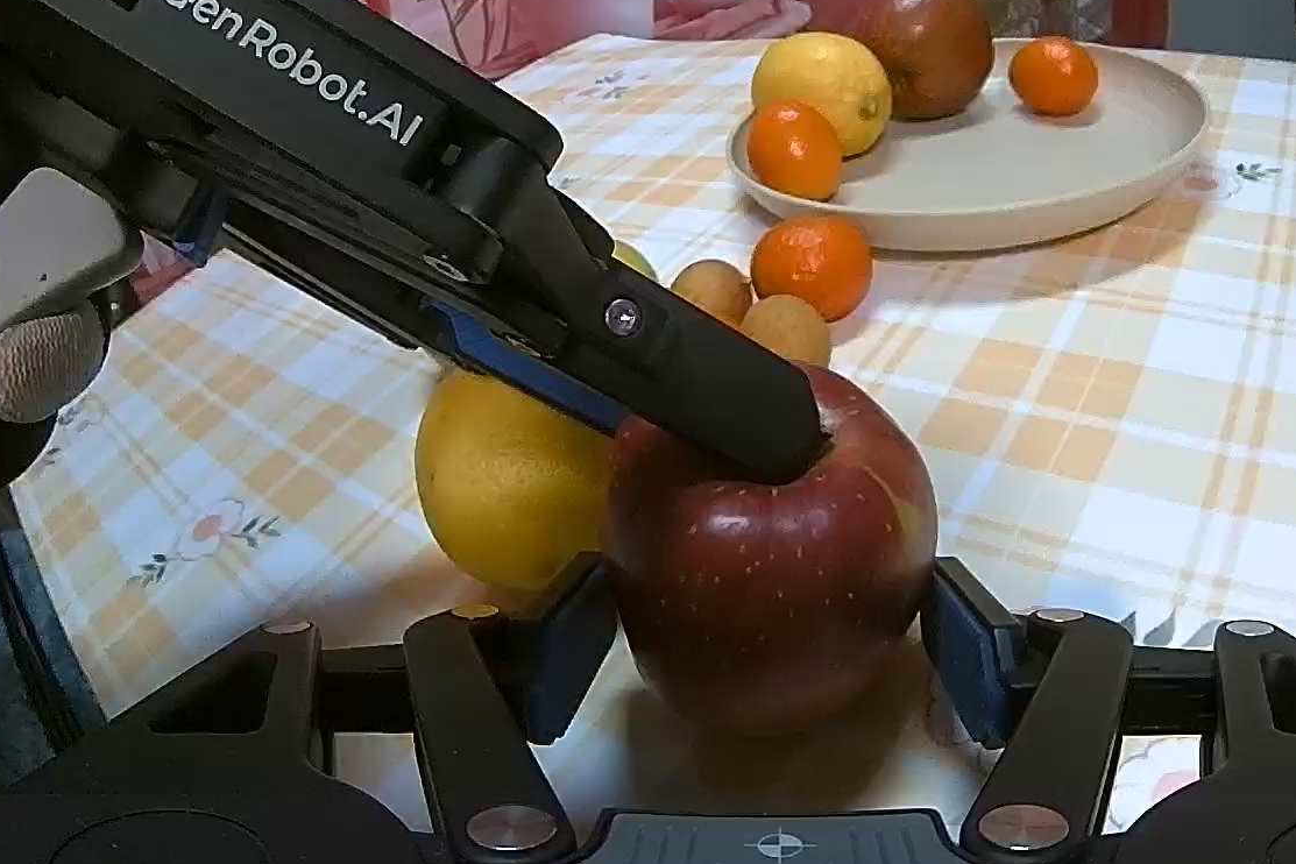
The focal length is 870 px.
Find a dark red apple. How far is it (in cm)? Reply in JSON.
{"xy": [769, 569], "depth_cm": 11.3}
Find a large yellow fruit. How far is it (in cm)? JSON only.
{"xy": [507, 486], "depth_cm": 17.1}
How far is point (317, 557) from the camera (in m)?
0.230
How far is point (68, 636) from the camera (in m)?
0.218
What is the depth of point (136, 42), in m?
0.068
